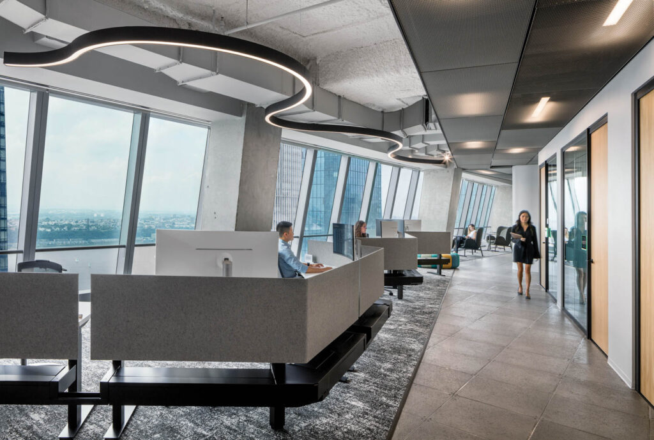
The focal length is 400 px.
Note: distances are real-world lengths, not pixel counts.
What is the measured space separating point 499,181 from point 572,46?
56.1ft

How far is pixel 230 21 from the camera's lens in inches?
183

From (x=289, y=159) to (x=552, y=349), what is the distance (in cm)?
689

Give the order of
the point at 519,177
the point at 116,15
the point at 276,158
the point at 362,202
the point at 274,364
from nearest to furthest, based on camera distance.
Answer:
the point at 274,364
the point at 116,15
the point at 276,158
the point at 519,177
the point at 362,202

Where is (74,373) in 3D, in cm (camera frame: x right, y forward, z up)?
(-144, 228, -87)

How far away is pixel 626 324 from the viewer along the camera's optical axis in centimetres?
337

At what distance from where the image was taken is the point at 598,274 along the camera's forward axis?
4293 millimetres

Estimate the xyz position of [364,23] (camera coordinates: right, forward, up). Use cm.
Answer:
(43, 465, 227)

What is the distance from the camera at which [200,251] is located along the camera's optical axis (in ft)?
8.29

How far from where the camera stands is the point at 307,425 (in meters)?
2.62

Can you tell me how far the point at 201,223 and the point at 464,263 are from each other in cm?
828

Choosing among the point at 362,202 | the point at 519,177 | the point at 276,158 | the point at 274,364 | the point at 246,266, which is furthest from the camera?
the point at 362,202

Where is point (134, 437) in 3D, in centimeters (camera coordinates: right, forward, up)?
(-117, 243, -132)

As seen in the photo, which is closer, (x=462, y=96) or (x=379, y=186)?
(x=462, y=96)

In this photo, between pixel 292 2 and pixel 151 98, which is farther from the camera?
pixel 151 98

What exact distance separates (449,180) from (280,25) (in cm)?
999

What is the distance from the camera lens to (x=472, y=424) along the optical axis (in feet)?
8.87

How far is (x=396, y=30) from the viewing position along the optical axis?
188 inches

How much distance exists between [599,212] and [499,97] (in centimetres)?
162

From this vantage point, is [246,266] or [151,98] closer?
[246,266]

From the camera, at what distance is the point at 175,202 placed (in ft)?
23.2

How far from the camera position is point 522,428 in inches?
105

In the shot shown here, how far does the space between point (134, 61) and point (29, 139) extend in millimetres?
2049
